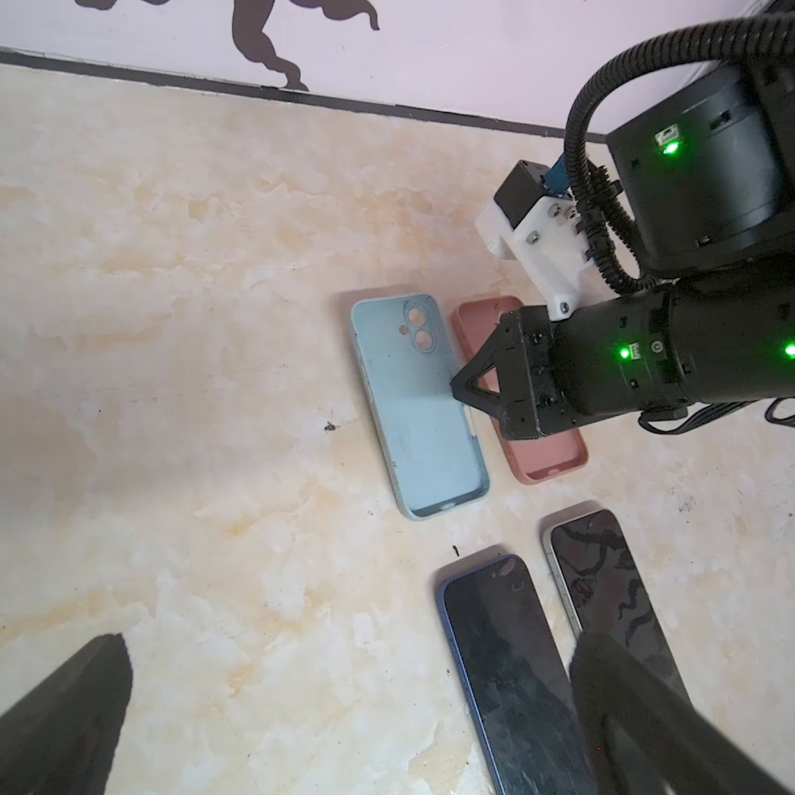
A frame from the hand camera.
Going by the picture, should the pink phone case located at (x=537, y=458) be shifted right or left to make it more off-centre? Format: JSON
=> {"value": "right"}
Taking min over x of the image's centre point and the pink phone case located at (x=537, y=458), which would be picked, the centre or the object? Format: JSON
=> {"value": "the centre"}
